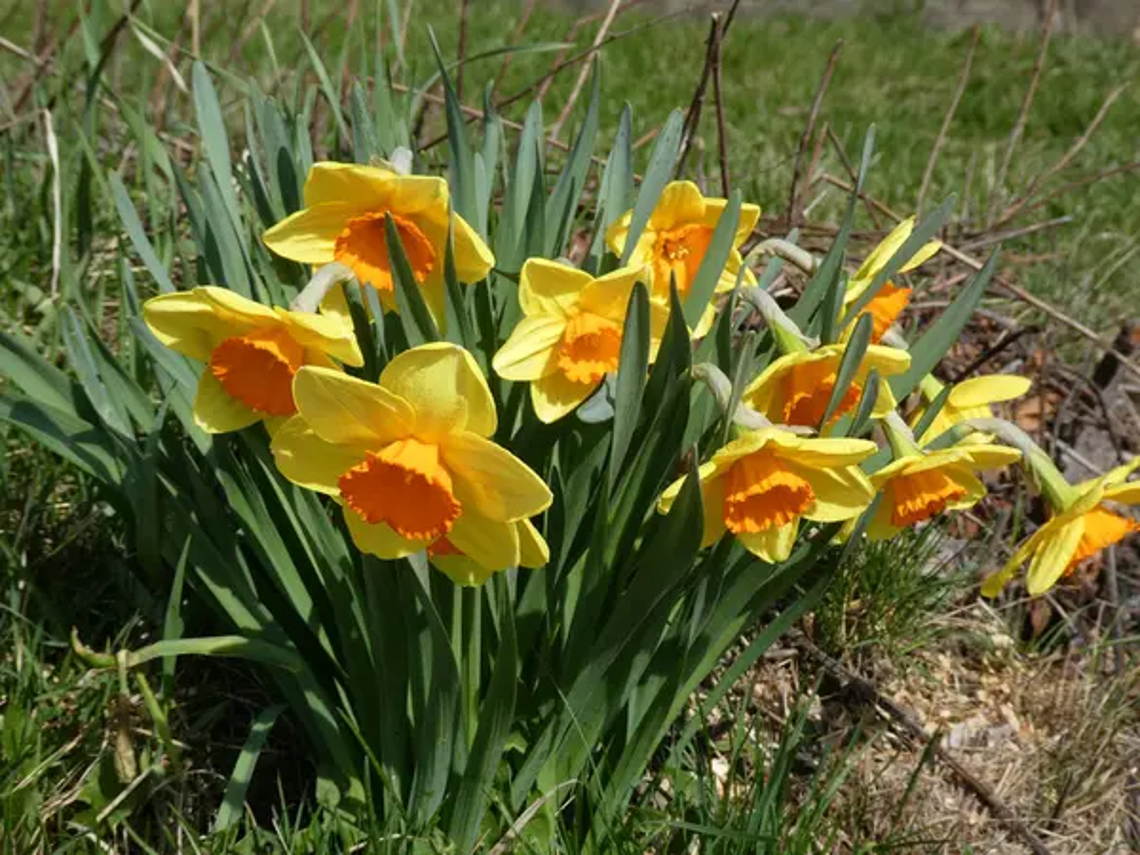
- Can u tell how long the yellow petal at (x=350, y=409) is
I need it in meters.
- About 0.039 m.
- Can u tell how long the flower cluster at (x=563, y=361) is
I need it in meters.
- About 0.335 m.
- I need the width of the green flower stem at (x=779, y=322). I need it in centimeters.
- Probably around 0.7 cm.
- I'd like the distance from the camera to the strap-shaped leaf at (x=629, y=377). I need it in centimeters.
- 64.6 cm from the camera.
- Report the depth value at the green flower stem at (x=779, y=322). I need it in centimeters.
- About 67.9 cm.
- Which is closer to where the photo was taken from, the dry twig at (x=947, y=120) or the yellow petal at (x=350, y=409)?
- Going with the yellow petal.
